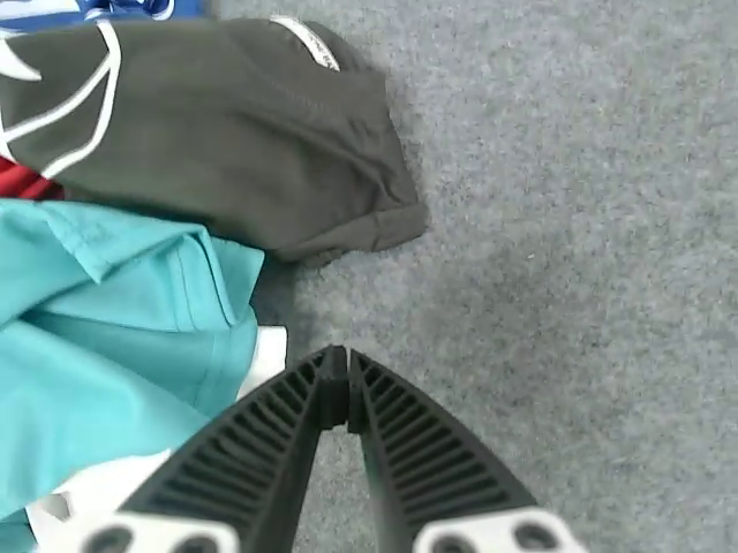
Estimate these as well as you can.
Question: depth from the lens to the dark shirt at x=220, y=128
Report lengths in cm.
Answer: Depth: 23.6 cm.

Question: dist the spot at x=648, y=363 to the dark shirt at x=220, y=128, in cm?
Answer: My estimate is 24.6 cm.

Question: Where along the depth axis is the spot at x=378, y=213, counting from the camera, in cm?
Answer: About 27.5 cm.

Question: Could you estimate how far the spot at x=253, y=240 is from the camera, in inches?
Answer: Approximately 9.5 in.

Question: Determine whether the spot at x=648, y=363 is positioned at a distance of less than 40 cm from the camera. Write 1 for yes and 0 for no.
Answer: 1

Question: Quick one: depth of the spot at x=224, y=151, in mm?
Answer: That's 235 mm.

